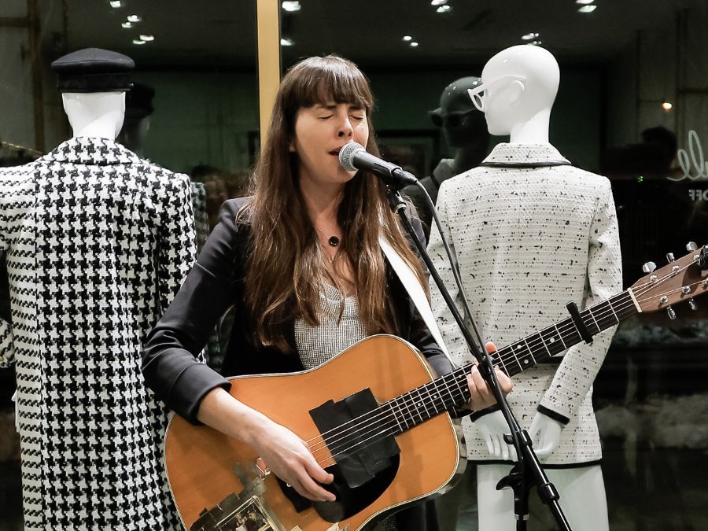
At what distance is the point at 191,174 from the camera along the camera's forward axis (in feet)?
9.37

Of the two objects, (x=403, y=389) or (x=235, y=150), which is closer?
(x=403, y=389)

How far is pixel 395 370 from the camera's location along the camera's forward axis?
1.54 m

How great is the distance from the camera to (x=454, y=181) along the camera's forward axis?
2.21m

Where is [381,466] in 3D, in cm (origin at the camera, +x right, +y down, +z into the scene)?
(6, 41, 152)

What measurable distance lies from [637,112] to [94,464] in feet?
7.75

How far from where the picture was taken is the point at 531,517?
10.3 ft

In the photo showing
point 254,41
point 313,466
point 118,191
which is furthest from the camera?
point 254,41

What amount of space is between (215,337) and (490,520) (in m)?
1.01

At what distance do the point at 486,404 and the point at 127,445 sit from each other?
35.2 inches

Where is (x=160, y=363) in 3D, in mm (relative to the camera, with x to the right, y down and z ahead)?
(-372, 188, 1418)

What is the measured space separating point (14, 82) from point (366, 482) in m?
2.16

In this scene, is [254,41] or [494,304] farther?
[254,41]

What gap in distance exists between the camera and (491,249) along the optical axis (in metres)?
2.12

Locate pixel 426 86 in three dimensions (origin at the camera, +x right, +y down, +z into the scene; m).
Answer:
(0.28, -0.68, 2.85)

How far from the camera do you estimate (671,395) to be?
10.2ft

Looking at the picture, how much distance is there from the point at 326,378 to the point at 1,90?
201 cm

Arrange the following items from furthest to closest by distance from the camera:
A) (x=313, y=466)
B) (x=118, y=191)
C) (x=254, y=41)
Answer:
(x=254, y=41) > (x=118, y=191) > (x=313, y=466)

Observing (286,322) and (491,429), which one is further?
(491,429)

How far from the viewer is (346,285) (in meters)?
1.55

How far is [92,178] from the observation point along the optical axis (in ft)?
5.91

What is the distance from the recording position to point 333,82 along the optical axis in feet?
4.89

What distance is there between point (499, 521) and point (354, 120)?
1263 mm
